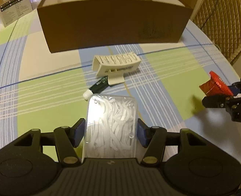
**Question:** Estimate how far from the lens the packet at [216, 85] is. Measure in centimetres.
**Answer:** 16.3 centimeters.

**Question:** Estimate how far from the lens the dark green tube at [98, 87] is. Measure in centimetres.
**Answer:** 23.4 centimeters.

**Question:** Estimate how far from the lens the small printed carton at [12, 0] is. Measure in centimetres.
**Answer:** 25.5 centimeters.

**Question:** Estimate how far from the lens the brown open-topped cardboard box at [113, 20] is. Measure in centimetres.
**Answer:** 23.8 centimeters.

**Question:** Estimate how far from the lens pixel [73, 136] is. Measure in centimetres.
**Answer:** 10.1 centimeters.

